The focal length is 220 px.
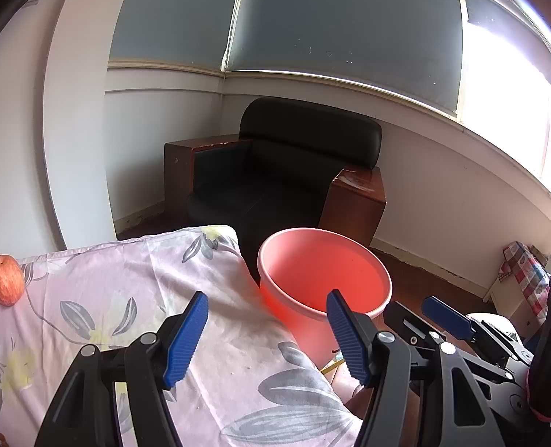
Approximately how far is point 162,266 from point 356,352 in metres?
0.328

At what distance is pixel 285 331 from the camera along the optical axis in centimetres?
25.7

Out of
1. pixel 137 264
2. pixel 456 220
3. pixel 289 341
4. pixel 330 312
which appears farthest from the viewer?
pixel 456 220

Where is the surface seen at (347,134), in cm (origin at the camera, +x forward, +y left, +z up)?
(106.7, -37.5, 47.0)

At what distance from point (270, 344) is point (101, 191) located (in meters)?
0.953

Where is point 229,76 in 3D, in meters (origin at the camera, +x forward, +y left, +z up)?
(1.363, 0.326, 1.079)

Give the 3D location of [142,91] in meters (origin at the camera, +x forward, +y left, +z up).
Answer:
(0.915, 0.719, 0.740)

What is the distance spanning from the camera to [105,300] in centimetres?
23.8

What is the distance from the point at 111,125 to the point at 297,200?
3.411 feet

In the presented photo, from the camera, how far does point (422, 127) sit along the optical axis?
3.217 feet

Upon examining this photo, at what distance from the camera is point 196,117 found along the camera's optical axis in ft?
4.521

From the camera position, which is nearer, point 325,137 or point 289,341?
point 289,341

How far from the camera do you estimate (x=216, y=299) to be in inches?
11.06

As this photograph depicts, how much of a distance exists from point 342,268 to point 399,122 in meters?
1.061

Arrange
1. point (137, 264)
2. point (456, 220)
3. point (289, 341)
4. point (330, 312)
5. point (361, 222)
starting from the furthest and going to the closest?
point (456, 220), point (361, 222), point (137, 264), point (289, 341), point (330, 312)

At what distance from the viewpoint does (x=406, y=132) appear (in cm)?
105.5

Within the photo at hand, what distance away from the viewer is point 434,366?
0.059 meters

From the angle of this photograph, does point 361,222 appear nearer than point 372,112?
Yes

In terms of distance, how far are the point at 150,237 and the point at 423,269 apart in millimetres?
1595

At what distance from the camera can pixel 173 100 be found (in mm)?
1139

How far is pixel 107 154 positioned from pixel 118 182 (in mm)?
188

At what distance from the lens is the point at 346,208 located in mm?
656
